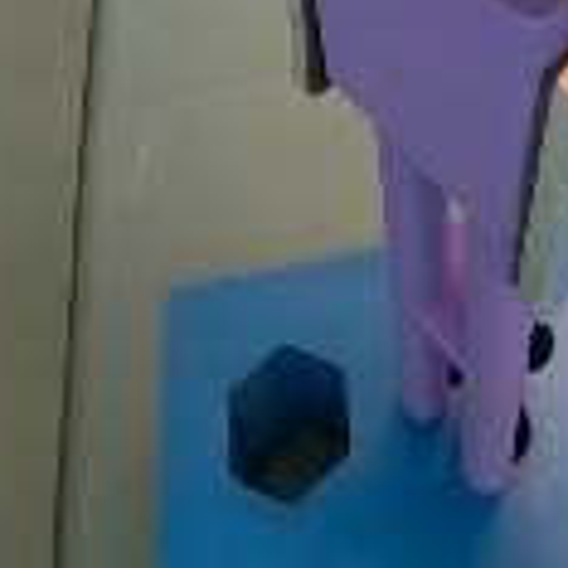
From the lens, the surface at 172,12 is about 41.4 centimeters away.
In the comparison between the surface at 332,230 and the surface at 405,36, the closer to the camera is the surface at 405,36.
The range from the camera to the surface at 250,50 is 39.3 centimeters.
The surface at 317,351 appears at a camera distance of 25.6 centimeters.
